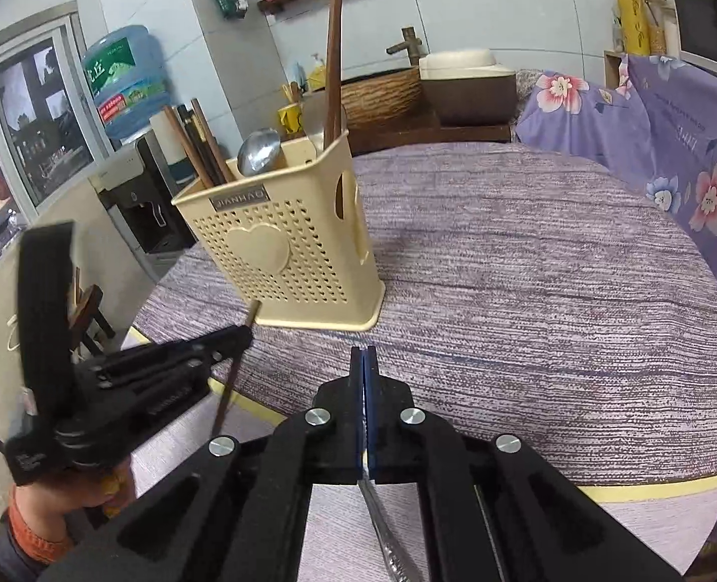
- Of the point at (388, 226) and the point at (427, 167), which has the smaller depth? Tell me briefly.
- That's the point at (388, 226).
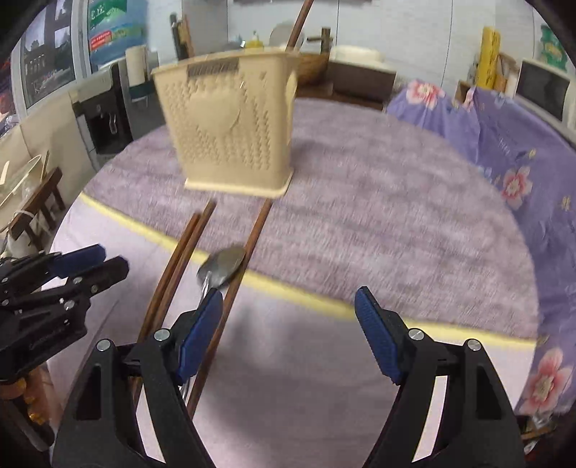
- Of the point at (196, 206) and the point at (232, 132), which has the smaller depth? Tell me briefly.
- That's the point at (232, 132).
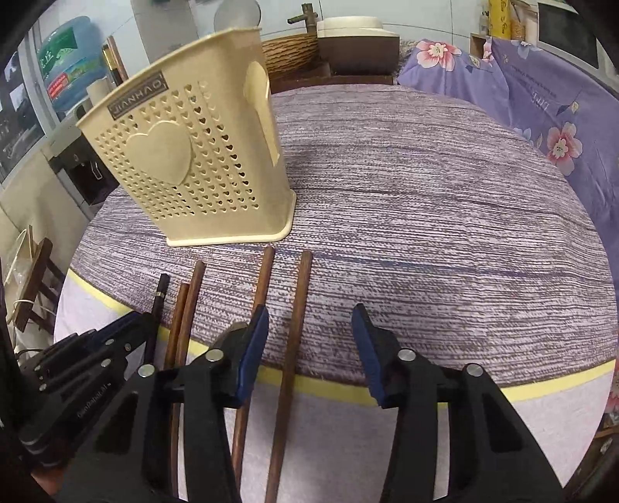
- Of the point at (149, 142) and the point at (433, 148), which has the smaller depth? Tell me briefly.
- That's the point at (149, 142).
